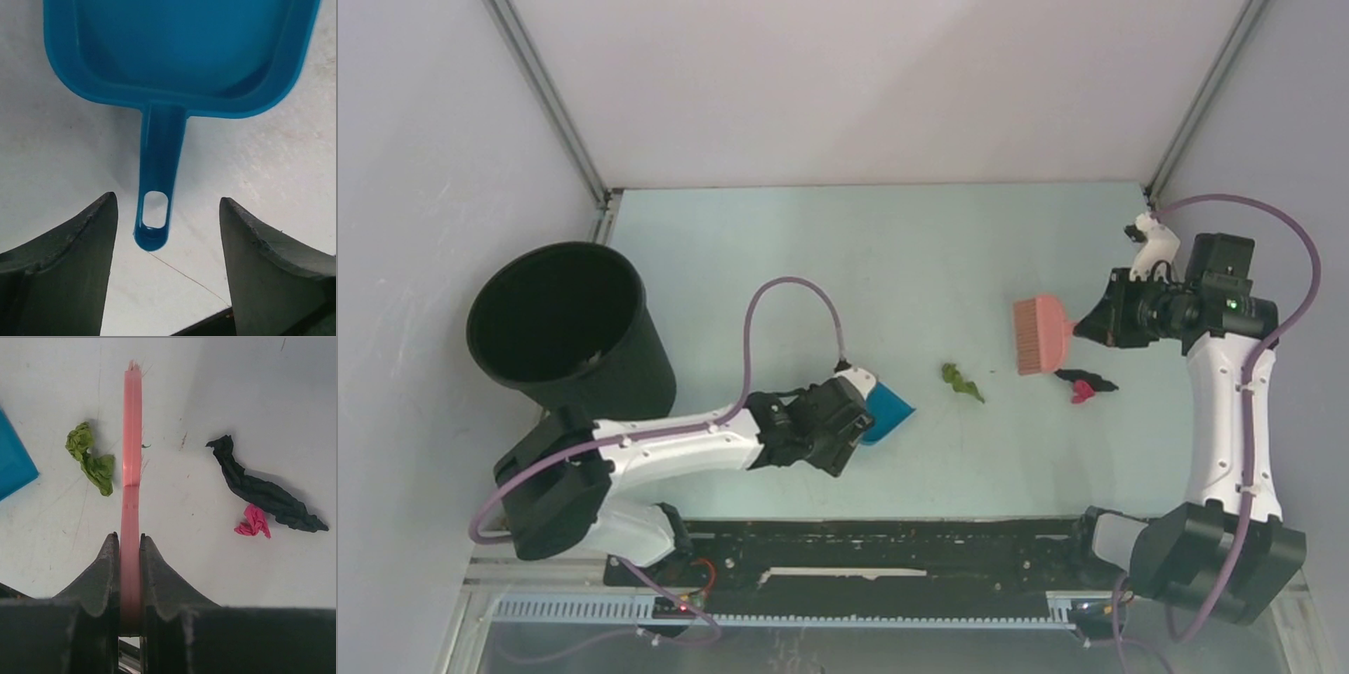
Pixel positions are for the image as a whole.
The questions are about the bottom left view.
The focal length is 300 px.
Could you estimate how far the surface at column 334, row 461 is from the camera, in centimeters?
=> It's 31 cm away.
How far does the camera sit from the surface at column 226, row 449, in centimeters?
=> Estimated at 33 cm.
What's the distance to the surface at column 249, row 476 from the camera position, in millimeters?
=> Around 325 mm.
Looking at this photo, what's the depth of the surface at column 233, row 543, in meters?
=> Roughly 0.34 m from the viewpoint.
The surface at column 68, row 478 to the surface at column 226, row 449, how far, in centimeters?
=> About 20 cm, straight-line.
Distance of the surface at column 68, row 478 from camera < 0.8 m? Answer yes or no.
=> Yes
